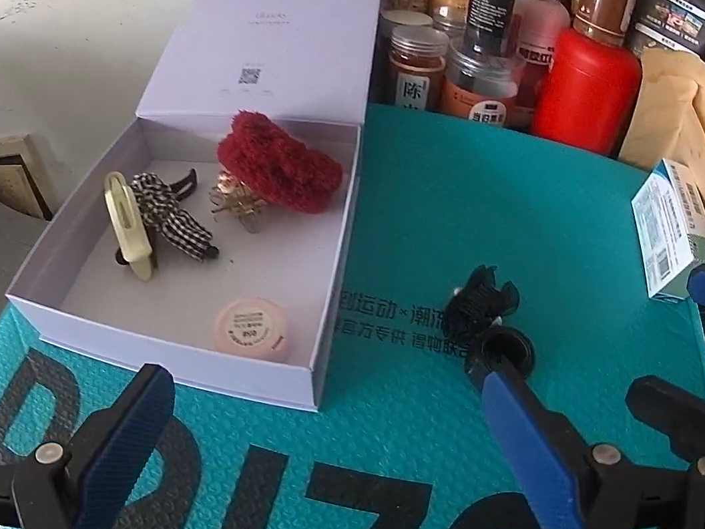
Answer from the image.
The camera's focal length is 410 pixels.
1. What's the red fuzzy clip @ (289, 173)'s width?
approx. 50 millimeters
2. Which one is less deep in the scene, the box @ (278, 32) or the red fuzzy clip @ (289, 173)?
the red fuzzy clip
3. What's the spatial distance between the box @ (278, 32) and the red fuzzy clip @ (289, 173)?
approx. 192 millimeters
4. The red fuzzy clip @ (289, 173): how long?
approx. 94 millimeters
